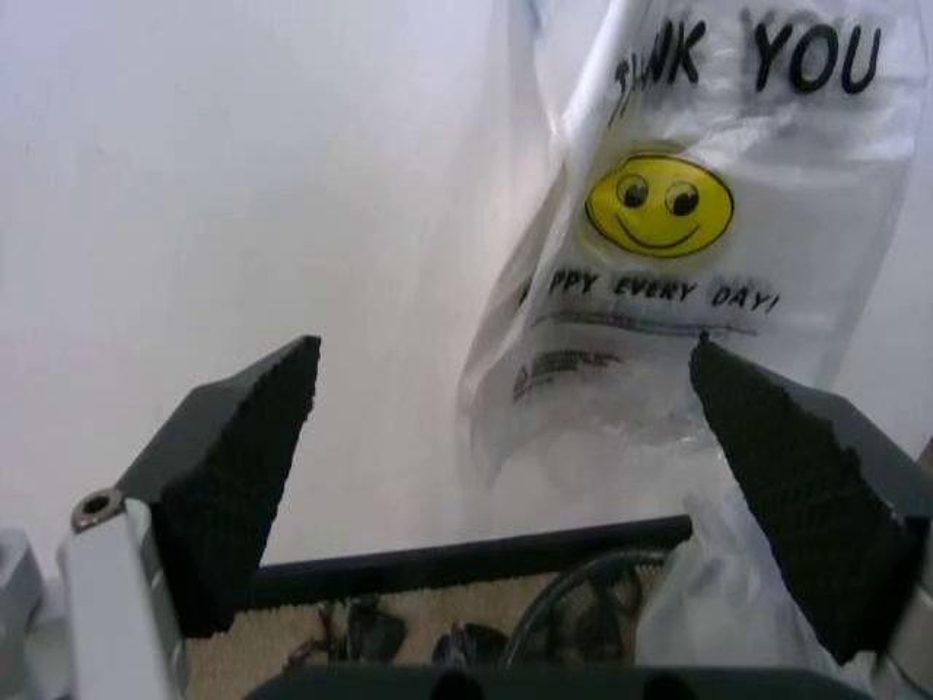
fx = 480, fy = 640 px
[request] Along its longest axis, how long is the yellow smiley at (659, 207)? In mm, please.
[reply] 104 millimetres.
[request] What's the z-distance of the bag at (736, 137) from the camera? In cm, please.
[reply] 34.3 centimetres.
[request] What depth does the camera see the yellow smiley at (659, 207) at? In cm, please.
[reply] 36.7 centimetres.
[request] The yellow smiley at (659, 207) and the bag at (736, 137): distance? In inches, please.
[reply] 2.4 inches.
